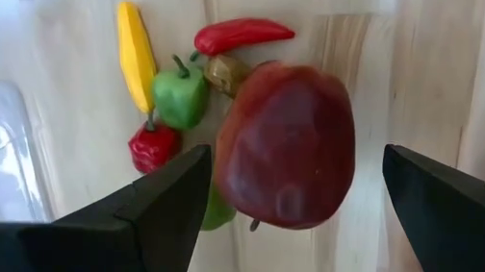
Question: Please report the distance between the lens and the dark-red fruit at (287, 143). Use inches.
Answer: 5.0 inches

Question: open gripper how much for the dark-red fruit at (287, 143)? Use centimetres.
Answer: 6.2 centimetres

